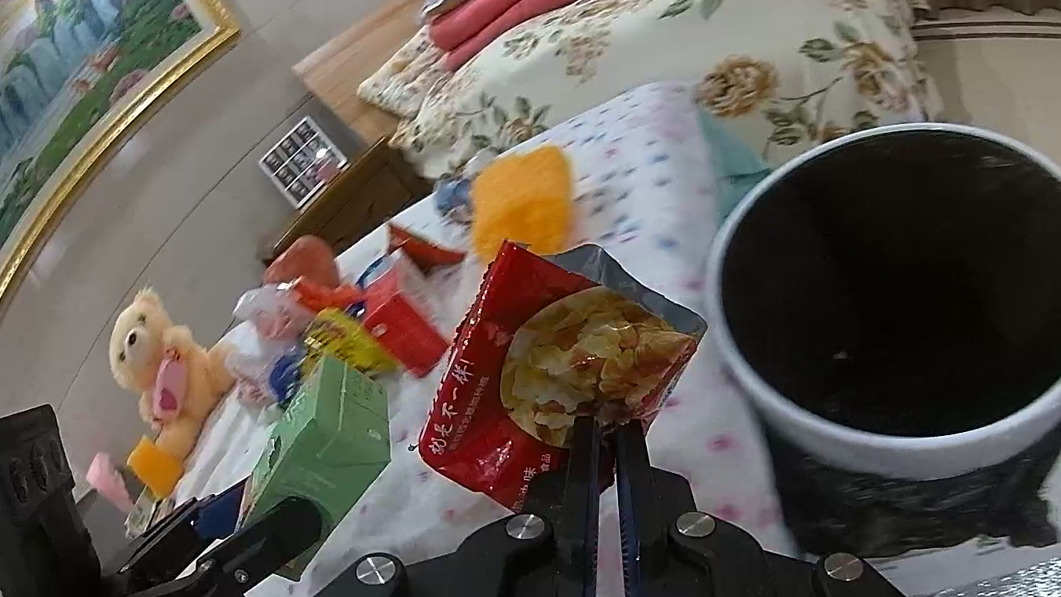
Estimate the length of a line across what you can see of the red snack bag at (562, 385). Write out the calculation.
Real size: about 4.2 cm
Opposite edges: (461, 324), (619, 420)
Size in the image = sqrt((619 - 461)^2 + (420 - 324)^2) = 185 px
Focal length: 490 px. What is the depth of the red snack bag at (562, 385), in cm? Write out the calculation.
Distance from the camera = focal length * real size / size in the image = 490 * 4.2 / 185 = 11.1 cm
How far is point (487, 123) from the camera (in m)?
1.213
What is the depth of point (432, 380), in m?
0.256
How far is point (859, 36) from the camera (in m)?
0.609
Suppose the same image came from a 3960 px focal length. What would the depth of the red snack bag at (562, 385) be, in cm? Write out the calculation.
Distance from the camera = focal length * real size / size in the image = 3960 * 4.2 / 185 = 89.9 cm
